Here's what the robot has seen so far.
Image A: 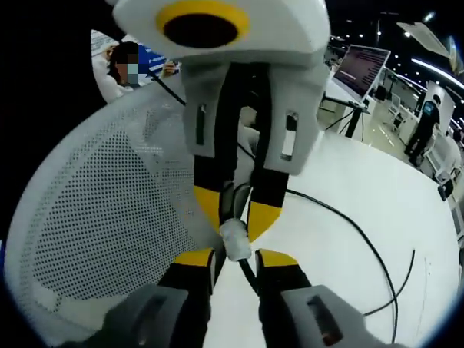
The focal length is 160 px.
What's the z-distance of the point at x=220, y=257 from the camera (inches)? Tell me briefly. The depth is 9.2 in.
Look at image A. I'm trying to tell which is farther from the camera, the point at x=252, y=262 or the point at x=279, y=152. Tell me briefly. Looks like the point at x=252, y=262.
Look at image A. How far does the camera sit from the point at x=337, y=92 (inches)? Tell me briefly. Its depth is about 17.0 in.
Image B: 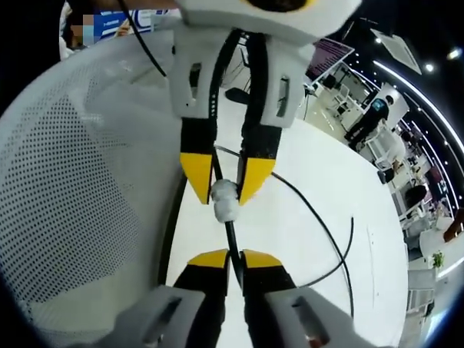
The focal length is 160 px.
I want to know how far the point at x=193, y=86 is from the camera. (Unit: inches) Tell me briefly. Roughly 3.3 in from the viewpoint.
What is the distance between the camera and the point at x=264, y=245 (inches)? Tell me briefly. Roughly 10.1 in.
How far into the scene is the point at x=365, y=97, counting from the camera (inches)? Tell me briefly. The depth is 147.8 in.
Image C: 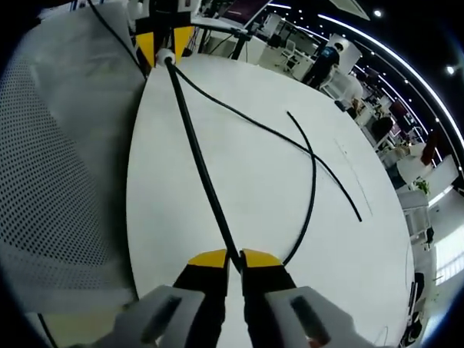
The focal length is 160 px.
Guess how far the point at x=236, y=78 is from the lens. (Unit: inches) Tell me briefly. Depth: 17.8 in.
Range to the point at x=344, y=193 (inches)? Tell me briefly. I'd say 12.9 in.
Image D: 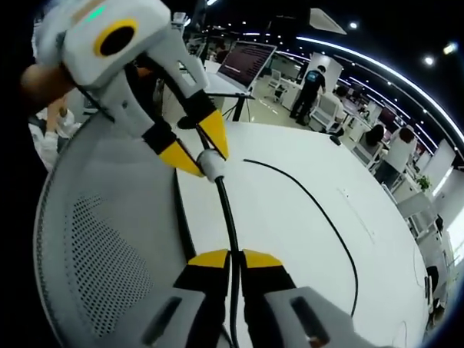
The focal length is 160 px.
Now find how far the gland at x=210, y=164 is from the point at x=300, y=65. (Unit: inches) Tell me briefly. Estimated: 269.0 in.
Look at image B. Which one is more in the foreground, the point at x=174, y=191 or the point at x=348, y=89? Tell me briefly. Should be the point at x=174, y=191.
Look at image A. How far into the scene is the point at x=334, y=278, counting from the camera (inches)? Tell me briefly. Close to 7.4 in.
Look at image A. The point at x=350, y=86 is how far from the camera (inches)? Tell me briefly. The depth is 17.0 in.
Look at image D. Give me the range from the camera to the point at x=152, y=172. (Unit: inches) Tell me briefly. Depth: 15.1 in.
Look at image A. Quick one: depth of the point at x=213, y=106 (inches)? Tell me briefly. It's about 3.4 in away.
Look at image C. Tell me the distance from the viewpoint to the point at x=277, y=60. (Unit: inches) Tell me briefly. 167.7 in.
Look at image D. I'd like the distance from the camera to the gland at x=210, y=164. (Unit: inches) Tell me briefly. It's 5.4 in away.
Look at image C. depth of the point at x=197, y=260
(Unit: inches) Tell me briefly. Somewhere near 3.3 in.
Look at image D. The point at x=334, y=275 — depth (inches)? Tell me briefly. It's about 11.0 in away.
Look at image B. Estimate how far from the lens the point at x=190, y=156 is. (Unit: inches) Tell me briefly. Around 4.0 in.
